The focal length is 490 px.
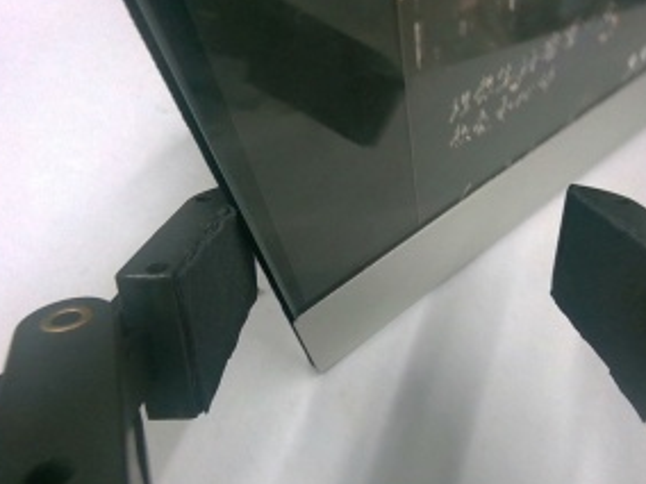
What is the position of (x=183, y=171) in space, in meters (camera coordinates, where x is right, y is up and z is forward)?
(-0.045, 0.023, 0.166)

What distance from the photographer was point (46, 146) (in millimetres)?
175

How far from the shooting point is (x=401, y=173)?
10.4 centimetres

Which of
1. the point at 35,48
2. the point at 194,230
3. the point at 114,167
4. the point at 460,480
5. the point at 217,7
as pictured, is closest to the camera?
the point at 217,7

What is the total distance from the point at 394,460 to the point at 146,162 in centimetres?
12.0

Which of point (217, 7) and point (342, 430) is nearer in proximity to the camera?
point (217, 7)

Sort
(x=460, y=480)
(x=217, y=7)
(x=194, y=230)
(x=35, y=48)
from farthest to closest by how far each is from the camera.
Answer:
1. (x=35, y=48)
2. (x=460, y=480)
3. (x=194, y=230)
4. (x=217, y=7)

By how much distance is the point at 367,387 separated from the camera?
129 mm

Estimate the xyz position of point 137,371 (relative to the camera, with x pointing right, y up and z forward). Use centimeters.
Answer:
(-2.6, -1.8, 7.2)

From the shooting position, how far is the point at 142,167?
0.551ft

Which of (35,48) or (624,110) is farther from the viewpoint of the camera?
(35,48)

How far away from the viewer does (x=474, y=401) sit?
125mm

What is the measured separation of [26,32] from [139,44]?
4.6cm

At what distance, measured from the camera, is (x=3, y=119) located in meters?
0.182

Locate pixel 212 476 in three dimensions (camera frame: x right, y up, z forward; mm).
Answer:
(-26, -57, 123)

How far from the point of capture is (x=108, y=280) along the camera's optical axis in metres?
0.149

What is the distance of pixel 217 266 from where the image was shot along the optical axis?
8.3cm

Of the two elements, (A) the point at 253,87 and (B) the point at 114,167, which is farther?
(B) the point at 114,167

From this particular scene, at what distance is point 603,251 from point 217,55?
6.8 centimetres

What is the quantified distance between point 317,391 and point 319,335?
28mm

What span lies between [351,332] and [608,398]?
7.0cm

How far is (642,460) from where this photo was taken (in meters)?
0.115

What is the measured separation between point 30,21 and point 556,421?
0.236 meters
